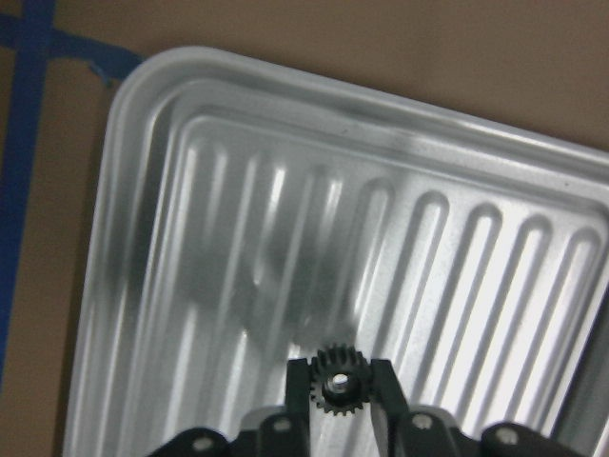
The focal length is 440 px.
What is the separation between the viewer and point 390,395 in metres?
0.124

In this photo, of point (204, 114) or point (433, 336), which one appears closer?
point (204, 114)

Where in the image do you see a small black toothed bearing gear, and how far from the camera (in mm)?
(340, 383), 142 mm

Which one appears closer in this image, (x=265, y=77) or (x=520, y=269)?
(x=265, y=77)

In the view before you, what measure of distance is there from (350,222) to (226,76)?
6.5cm

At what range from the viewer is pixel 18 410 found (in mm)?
168

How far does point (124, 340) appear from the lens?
163mm

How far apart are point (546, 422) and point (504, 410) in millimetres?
20

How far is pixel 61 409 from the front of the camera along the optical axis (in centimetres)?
16.9

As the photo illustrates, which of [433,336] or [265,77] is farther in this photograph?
[433,336]

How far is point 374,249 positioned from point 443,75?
0.065 meters

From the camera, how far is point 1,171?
0.150 metres

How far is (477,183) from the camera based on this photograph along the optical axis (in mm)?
159

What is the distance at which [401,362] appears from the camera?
0.172 meters

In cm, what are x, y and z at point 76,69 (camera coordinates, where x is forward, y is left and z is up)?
(14.5, 7.5, 5.2)

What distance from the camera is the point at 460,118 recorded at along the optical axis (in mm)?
154

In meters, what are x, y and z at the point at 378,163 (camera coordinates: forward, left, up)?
(0.155, -0.025, 0.023)

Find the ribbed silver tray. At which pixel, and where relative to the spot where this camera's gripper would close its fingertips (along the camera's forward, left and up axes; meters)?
(286, 190), offset (-0.005, 0.019, 0.071)

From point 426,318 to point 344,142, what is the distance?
0.074 m
